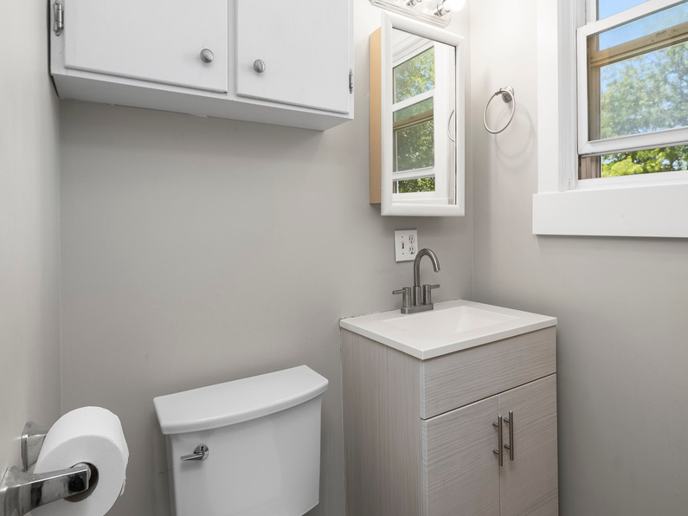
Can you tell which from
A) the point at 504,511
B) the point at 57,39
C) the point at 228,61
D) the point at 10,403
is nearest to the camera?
the point at 10,403

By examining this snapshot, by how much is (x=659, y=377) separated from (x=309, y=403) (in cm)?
104

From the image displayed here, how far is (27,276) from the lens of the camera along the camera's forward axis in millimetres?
703

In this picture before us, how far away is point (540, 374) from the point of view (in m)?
1.39

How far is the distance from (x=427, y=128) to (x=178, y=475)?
52.8 inches

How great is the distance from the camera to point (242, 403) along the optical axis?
117cm

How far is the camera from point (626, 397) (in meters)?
1.32

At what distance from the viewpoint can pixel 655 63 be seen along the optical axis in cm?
124

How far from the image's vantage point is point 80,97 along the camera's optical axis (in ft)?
3.64

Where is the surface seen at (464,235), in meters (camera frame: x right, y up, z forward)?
(0.52, 0.10, 1.83)

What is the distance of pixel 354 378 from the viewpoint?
4.85 feet

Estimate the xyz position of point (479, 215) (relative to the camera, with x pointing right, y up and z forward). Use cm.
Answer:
(59, 19, 182)

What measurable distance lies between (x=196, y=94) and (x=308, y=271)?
66cm

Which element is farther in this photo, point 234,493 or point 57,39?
point 234,493

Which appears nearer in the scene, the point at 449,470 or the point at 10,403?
the point at 10,403

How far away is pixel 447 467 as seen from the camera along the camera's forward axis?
119 cm

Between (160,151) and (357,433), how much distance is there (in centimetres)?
108

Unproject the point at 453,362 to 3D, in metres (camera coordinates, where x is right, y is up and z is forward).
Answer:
(0.30, -0.28, 1.18)

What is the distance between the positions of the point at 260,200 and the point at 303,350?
1.70 ft

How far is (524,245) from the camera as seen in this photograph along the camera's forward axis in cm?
162

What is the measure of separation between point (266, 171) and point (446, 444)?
0.96 m

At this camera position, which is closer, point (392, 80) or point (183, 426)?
point (183, 426)

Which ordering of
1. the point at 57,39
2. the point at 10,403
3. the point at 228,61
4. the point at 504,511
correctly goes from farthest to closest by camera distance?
the point at 504,511
the point at 228,61
the point at 57,39
the point at 10,403
